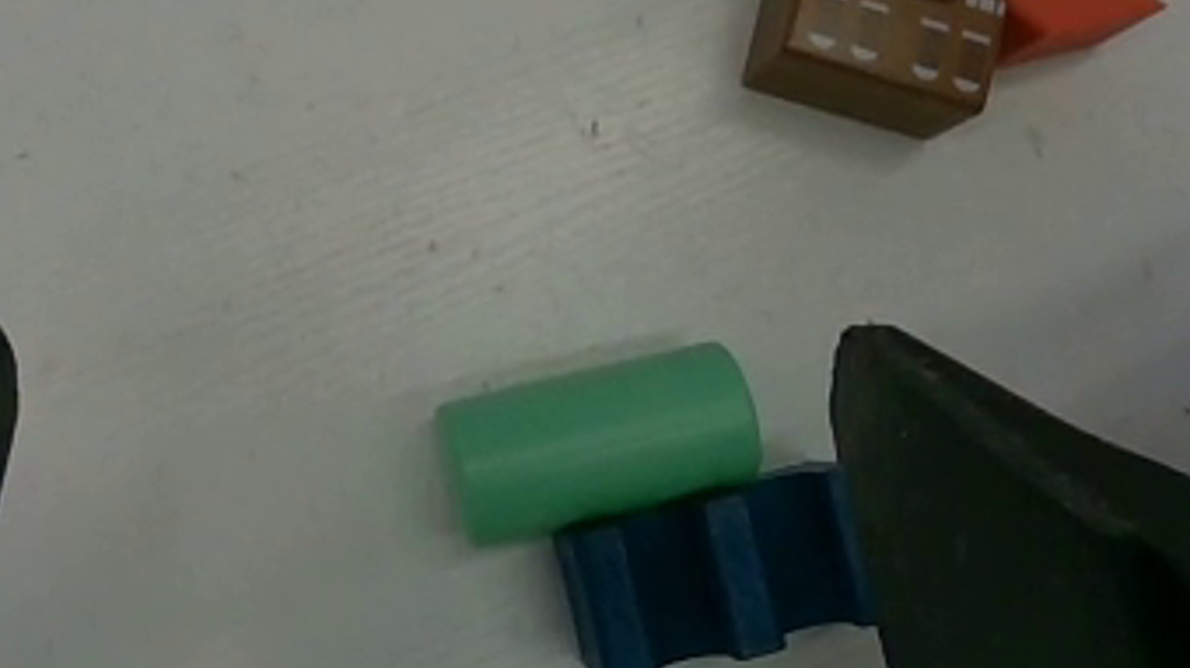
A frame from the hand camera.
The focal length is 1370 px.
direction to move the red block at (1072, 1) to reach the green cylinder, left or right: left
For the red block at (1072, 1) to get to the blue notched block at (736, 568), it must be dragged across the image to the left.
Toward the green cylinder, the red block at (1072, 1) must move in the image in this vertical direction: down.
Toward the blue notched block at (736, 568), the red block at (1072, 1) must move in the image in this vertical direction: down.
